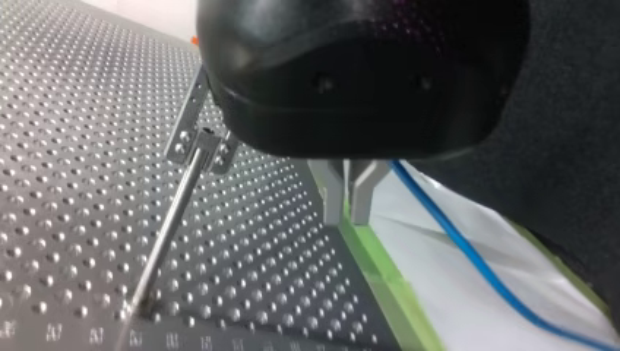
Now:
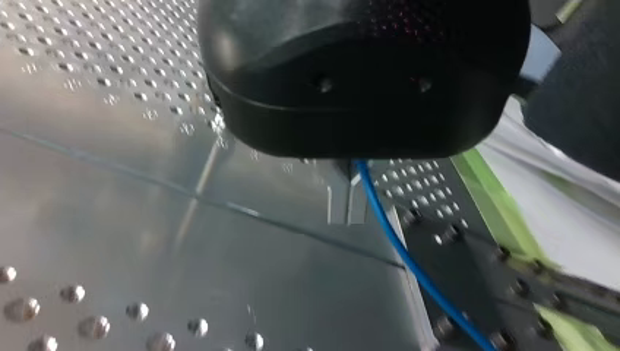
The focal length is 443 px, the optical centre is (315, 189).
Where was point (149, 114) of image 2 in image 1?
[52, 332]
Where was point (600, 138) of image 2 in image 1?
[470, 170]
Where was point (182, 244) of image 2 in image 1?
out of view
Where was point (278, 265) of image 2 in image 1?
out of view
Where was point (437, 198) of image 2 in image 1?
[347, 314]
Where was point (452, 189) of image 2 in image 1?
[358, 294]
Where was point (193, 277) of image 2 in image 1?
out of view
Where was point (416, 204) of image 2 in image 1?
[330, 333]
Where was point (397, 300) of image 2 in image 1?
out of view
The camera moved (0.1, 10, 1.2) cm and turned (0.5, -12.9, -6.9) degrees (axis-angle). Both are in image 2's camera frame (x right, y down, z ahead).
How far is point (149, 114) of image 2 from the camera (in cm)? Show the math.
Match in image 1: (52, 332)
Lens distortion: small
Without the rotation = (52, 332) rotated by (-0.5, 12.9, 6.9) degrees = (159, 298)
Parallax in y = 298 - 114 = 184 px
Pixels from centre = 298 - 189 = 109 px
Depth = (focal length * move down - pixels from centre * move ahead) / parallax = (443 * 10 - 109 * 1.2) / 184 = (4430 - 130.8) / 184 = 4299.2 / 184 = 23.4 cm
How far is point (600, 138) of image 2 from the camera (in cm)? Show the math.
Match in image 1: (470, 170)
Lens distortion: small
Without the rotation = (470, 170) rotated by (-0.5, 12.9, 6.9) degrees = (595, 199)
Parallax in y = 199 - 138 = 61 px
Pixels from centre = 199 - 189 = 10 px
Depth = (focal length * move down - pixels from centre * move ahead) / parallax = (443 * 10 - 10 * 1.2) / 61 = (4430 - 12) / 61 = 4418 / 61 = 72.4 cm
